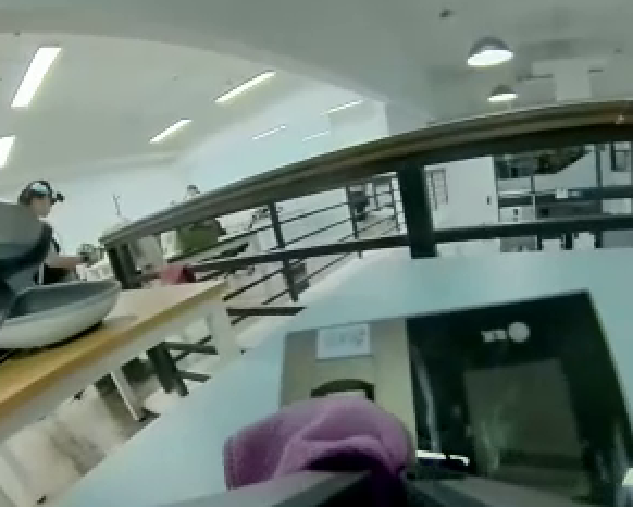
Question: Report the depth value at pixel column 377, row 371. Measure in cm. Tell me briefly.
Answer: Measured from the camera, pixel column 377, row 371 is 13.5 cm away.

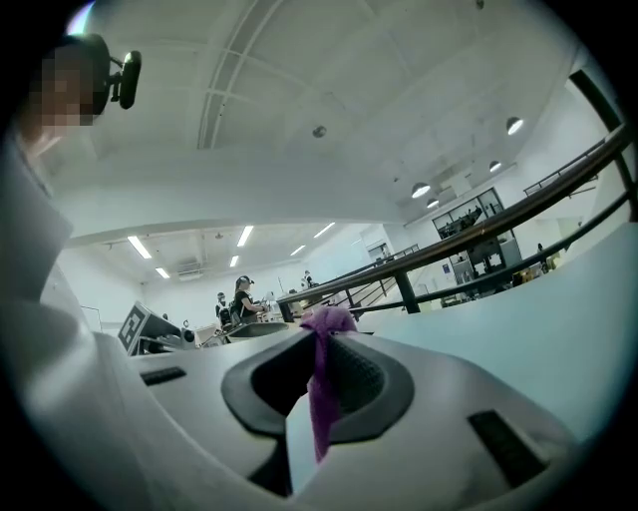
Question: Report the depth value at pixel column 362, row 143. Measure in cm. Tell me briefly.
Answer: Measured from the camera, pixel column 362, row 143 is 274.5 cm away.

